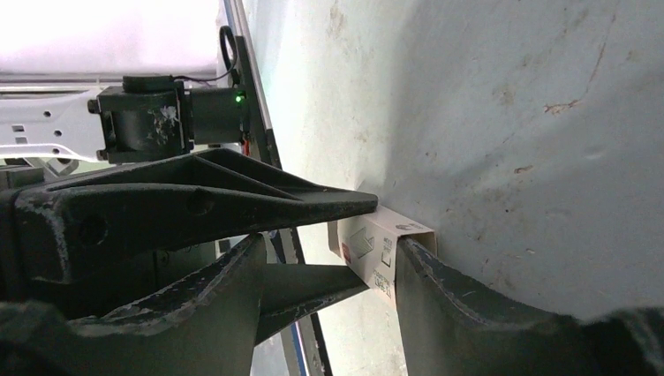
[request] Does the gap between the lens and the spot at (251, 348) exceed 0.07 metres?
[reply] Yes.
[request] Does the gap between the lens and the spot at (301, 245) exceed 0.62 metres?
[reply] No.
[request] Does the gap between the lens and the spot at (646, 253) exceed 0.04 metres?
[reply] Yes.
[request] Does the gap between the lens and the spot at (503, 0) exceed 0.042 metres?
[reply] Yes.
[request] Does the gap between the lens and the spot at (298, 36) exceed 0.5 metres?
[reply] No.
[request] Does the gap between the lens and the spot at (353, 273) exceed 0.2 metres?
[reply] No.
